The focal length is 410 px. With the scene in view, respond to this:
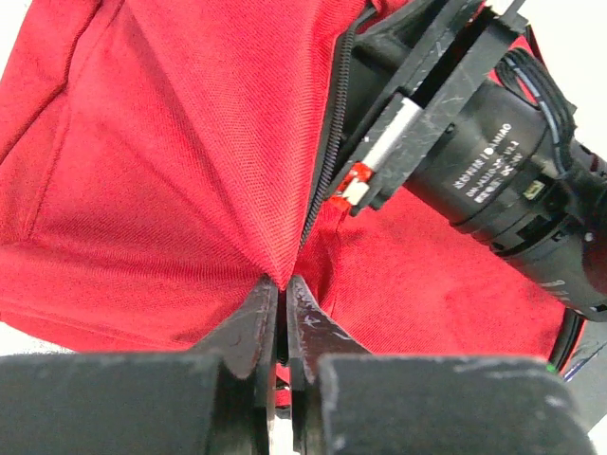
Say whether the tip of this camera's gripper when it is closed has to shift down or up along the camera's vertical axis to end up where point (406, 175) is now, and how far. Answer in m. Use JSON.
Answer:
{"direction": "up", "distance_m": 0.040}

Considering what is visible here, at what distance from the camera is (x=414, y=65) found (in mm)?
154

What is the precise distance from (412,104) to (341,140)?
31 millimetres

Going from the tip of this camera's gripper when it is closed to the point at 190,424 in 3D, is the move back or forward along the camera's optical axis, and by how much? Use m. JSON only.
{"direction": "back", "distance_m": 0.116}

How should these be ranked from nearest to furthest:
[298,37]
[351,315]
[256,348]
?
[256,348], [298,37], [351,315]

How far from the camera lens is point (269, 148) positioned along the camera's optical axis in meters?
0.15

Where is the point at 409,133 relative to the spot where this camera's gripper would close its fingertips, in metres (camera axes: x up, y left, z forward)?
(0.055, -0.046, 0.002)

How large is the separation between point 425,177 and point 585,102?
34.9cm

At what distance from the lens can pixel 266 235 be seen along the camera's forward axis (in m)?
0.14

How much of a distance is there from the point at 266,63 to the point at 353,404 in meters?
0.15

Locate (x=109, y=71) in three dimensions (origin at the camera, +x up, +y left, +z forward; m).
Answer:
(0.078, 0.097, 0.200)

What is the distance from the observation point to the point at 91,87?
20.1 cm

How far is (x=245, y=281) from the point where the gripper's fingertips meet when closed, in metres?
0.03

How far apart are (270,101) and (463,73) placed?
6.9 centimetres

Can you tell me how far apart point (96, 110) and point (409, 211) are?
7.93 inches

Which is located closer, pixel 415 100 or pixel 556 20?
pixel 415 100

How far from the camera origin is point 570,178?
158 millimetres

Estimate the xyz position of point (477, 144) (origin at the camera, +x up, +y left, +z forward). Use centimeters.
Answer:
(3.2, -6.7, 15.8)

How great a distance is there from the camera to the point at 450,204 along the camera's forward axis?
17.2cm

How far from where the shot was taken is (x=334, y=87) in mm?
160

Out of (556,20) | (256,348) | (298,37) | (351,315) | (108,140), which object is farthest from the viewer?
(556,20)

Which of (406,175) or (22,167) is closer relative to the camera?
(406,175)

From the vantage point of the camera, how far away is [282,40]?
0.16 meters

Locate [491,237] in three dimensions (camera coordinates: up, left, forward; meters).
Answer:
(-0.004, -0.079, 0.174)

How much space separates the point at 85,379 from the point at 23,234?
0.717ft

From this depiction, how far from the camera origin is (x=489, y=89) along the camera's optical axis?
16.0cm

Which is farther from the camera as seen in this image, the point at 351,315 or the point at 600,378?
the point at 600,378
